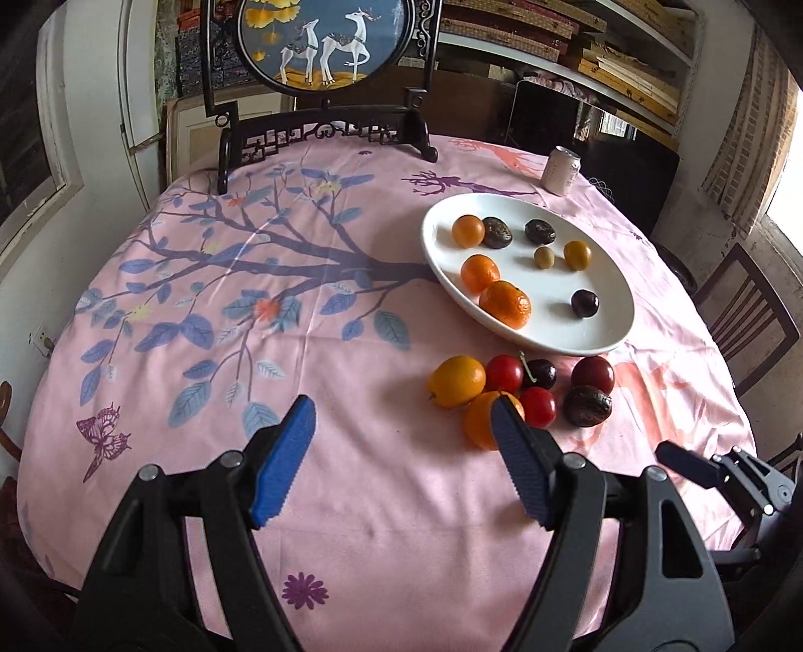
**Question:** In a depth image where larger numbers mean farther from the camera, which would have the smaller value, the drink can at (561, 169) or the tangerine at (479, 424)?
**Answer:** the tangerine

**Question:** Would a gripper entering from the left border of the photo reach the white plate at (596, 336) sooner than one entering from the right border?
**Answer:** no

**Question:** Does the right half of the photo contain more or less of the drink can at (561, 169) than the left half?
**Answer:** more

